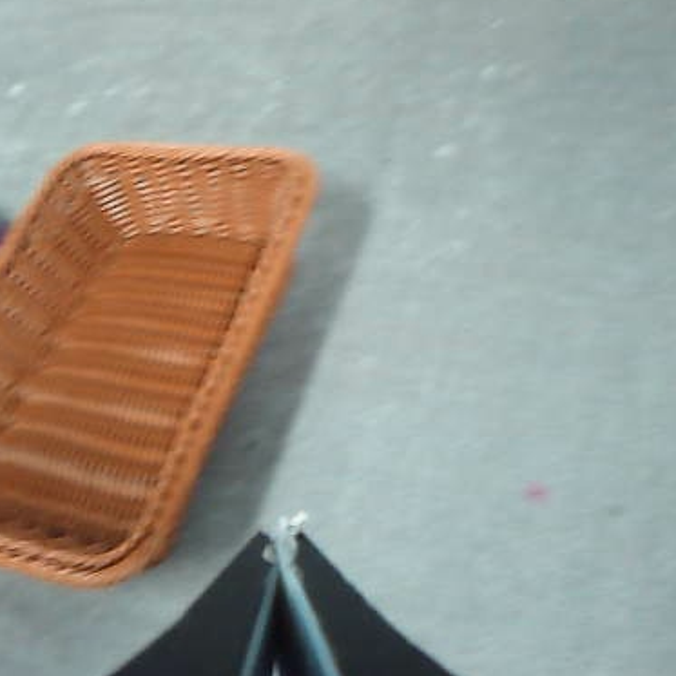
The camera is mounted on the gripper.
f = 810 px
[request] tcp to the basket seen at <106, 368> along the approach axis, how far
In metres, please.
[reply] 0.38 metres.
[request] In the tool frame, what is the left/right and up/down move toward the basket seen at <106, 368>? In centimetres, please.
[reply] 12 centimetres left, 10 centimetres down.
